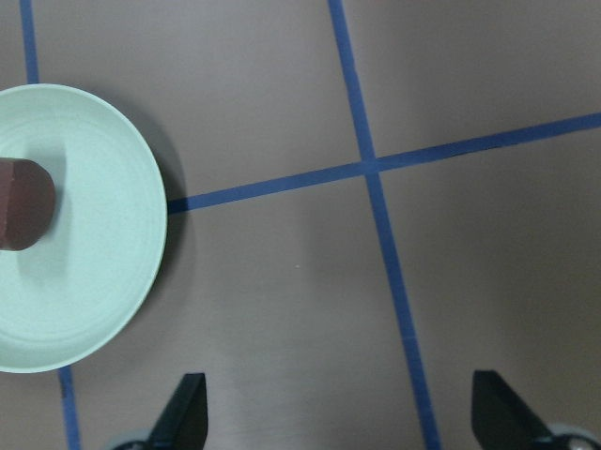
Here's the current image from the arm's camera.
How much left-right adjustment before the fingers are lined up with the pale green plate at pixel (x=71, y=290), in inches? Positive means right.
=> -7.0
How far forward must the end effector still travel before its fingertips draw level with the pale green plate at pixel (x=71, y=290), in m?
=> 0.149
